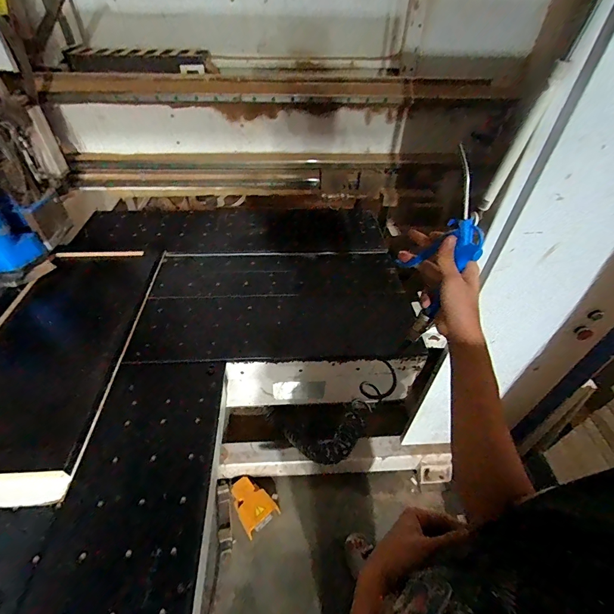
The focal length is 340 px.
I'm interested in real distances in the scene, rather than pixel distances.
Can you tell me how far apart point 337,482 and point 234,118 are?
154.4 cm

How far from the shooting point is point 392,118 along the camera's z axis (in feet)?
3.723

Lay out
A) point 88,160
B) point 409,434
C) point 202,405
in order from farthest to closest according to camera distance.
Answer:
1. point 409,434
2. point 88,160
3. point 202,405

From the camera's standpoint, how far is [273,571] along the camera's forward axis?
1.335m

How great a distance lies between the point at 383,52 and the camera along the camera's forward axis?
4.024 feet

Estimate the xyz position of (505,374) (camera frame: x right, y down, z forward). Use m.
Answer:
(0.662, 0.226, 1.128)

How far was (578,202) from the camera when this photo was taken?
0.689 meters

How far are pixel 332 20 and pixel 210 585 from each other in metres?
2.105

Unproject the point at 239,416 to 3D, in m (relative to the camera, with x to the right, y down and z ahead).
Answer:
(-0.331, 0.535, 1.653)

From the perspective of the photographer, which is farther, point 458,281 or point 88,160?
point 88,160

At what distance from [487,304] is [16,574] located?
1153mm

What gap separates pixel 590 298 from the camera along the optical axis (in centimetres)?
92.0

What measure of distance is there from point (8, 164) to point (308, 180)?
3.083 ft

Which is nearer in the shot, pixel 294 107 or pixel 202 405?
pixel 202 405

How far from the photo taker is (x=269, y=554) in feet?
4.465

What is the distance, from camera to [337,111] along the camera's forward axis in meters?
1.140

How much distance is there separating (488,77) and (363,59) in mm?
446

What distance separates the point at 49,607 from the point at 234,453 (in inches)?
34.97

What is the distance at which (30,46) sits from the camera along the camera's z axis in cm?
103.4

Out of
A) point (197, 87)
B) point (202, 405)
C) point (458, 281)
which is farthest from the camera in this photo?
point (197, 87)

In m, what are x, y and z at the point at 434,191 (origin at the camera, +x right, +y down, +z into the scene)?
(0.503, -0.456, 1.335)

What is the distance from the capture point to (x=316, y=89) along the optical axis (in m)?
1.112
